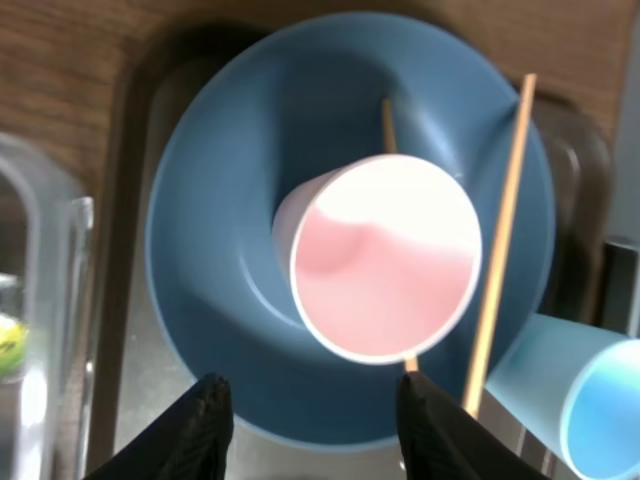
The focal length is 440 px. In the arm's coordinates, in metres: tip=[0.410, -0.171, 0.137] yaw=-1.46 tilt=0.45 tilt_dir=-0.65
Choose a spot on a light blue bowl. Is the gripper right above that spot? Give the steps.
Light blue bowl: at (282, 120)
Spot straight below the gripper: (225, 271)
Error right in the image ≈ 0.029 m
Error up in the image ≈ 0.076 m
Image right, in the arm's axes = (cos(yaw), sin(yaw)) = (cos(-1.46), sin(-1.46)) = (0.111, -0.994)
Image up, in the arm's axes = (-sin(yaw), cos(yaw)) = (0.994, 0.111)
Move = error right × image right + error up × image up = 0.029 × (0.111, -0.994) + 0.076 × (0.994, 0.111) = (0.079, -0.020) m
Goal = tip + move = (0.410, -0.171) + (0.079, -0.020) = (0.489, -0.191) m
Distance to move = √(0.079² + (-0.020)²) = 0.081 m
Lined up (within 0.02 m)? 0.081 ≥ 0.02, so no
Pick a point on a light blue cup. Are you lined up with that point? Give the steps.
Light blue cup: at (595, 394)
Spot straight below the gripper: (225, 271)
Error right in the image ≈ 0.204 m
Error up in the image ≈ -0.074 m
Image right, in the arm's axes = (cos(yaw), sin(yaw)) = (cos(-1.46), sin(-1.46)) = (0.111, -0.994)
Image up, in the arm's axes = (-sin(yaw), cos(yaw)) = (0.994, 0.111)
Move = error right × image right + error up × image up = 0.204 × (0.111, -0.994) + (-0.074) × (0.994, 0.111) = (-0.051, -0.211) m
Goal = tip + move = (0.410, -0.171) + (-0.051, -0.211) = (0.359, -0.382) m
Distance to move = √((-0.051)² + (-0.211)²) = 0.217 m
Lined up (within 0.02 m)? 0.217 ≥ 0.02, so no
